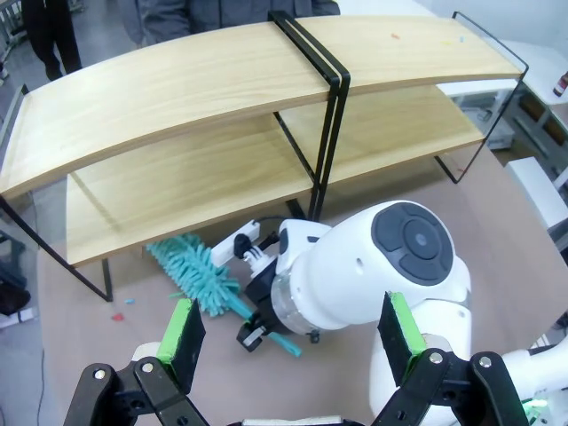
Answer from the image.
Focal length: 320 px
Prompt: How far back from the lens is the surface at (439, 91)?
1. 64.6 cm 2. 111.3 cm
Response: 1.

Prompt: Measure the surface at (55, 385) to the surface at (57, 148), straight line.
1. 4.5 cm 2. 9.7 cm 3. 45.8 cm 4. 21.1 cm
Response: 3.

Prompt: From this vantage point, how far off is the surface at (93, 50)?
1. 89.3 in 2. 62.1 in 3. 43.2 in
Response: 1.

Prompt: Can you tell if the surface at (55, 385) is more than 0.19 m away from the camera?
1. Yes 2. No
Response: 1.

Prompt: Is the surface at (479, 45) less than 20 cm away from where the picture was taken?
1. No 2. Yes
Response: 1.

